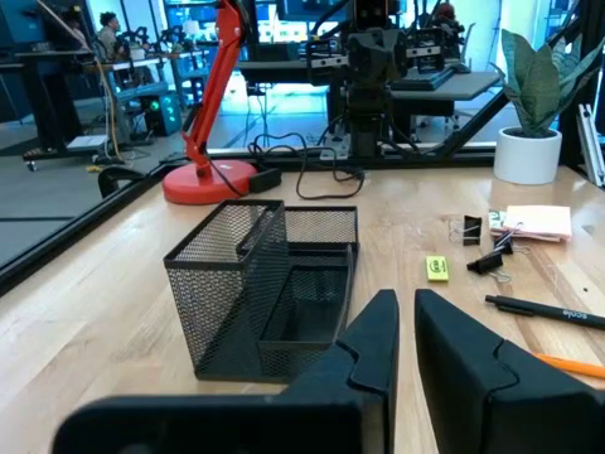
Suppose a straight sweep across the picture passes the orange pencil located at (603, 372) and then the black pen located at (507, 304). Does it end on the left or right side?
left
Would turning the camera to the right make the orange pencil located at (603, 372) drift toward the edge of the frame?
no
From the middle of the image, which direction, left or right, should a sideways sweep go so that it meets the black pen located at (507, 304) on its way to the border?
right
